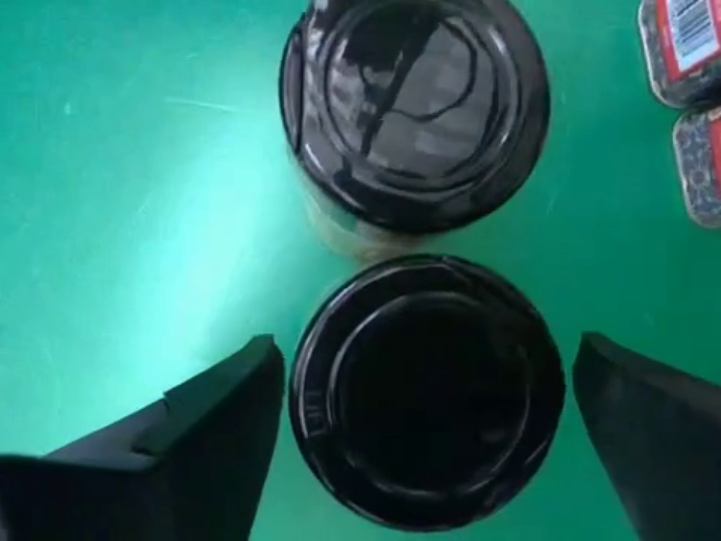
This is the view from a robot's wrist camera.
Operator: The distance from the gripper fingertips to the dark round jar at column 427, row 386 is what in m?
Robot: ~0.035 meters
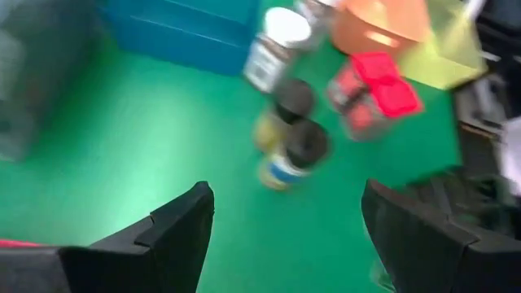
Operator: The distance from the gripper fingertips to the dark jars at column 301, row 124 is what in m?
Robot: ~0.146 meters
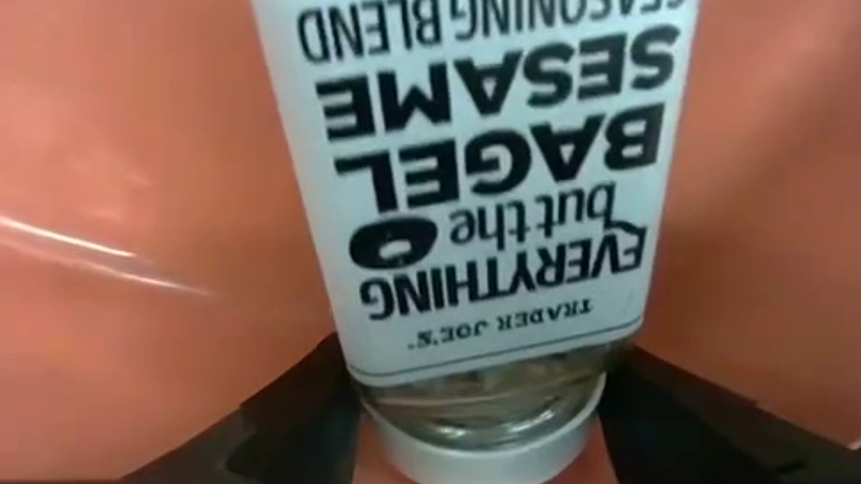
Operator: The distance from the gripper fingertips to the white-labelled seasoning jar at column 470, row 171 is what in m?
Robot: ~0.052 meters
